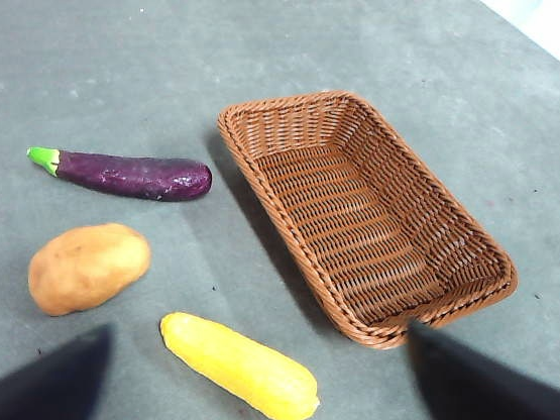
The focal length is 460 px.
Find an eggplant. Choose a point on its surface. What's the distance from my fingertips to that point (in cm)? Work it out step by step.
Where the fingertips would meet: at (259, 335), depth ~ 13.3 cm
Eggplant: at (129, 175), depth ~ 44.1 cm
Forward = object depth - fingertip depth = 44.1 - 13.3 = 30.8 cm
Right of the fingertips ~ -12.5 cm
Down from the fingertips ~ -9.2 cm
Total distance = sqrt(forward**2 + right**2 + down**2) = sqrt(30.8**2 + (-12.5)**2 + (-9.2)**2) = 34.5 cm
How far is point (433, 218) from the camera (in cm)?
47.0
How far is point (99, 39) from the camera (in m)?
0.624
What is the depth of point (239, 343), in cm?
34.5
